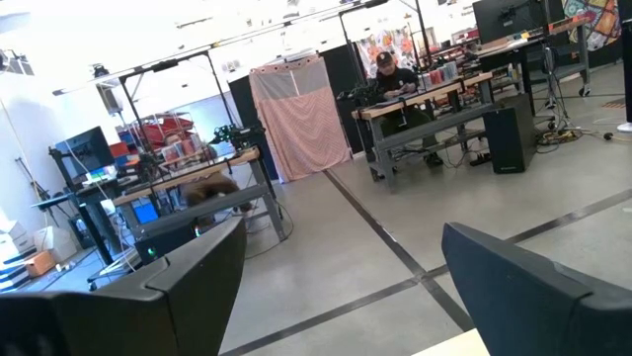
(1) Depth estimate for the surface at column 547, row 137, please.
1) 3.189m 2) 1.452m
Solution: 1
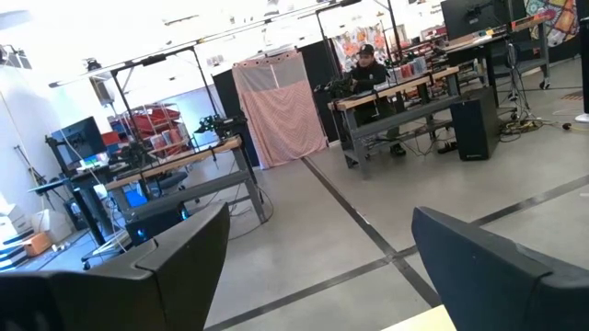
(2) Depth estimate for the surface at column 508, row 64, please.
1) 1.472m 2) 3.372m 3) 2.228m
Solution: 2
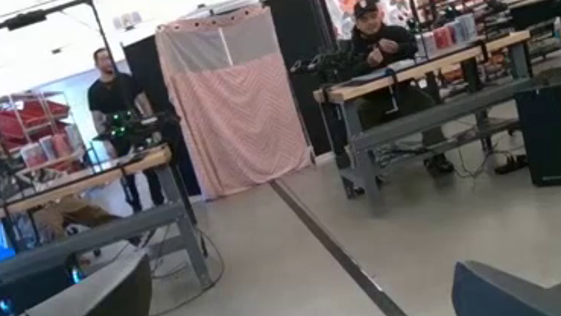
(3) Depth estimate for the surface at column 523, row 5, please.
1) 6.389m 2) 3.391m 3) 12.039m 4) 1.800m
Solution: 2
